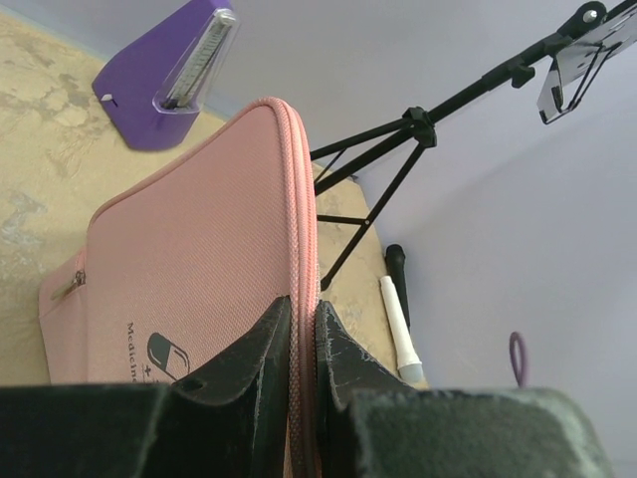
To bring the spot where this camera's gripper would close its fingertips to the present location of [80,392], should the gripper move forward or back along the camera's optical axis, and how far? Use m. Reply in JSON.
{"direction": "back", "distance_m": 0.116}

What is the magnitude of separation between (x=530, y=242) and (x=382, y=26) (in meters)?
0.511

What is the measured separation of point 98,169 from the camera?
17.59 inches

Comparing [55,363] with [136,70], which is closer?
[55,363]

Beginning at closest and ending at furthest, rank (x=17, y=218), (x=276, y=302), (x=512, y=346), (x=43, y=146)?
(x=276, y=302) → (x=17, y=218) → (x=43, y=146) → (x=512, y=346)

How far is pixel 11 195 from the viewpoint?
36.3 cm

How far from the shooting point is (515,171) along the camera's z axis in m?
0.832

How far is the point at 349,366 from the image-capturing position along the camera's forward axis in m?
0.083

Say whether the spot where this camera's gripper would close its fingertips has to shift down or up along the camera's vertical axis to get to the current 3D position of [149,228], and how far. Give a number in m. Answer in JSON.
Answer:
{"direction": "up", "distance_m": 0.032}

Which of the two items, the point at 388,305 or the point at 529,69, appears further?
the point at 388,305

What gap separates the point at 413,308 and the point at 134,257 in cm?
78.9

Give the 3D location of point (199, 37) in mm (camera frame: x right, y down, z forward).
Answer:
(-141, -230, 432)

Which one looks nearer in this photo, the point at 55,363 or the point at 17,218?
the point at 55,363

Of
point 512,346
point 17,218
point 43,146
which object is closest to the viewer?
point 17,218

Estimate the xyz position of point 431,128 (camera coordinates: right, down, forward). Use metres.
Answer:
(0.144, -0.153, 0.524)

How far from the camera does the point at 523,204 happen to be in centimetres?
81.4

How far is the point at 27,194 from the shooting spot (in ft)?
1.231

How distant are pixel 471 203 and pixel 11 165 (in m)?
0.814

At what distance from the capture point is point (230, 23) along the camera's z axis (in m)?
0.443

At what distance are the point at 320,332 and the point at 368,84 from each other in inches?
29.53

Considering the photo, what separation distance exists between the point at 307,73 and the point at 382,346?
543mm

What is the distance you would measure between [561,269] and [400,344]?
1.142ft

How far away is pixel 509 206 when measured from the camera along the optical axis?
0.830m

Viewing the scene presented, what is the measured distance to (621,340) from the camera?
2.232ft

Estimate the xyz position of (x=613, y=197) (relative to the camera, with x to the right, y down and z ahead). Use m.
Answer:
(0.540, -0.083, 0.718)

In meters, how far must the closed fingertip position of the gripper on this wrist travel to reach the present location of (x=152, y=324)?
0.092

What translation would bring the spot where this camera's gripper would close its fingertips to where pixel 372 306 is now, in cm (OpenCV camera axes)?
(10.8, 11.0, 66.8)
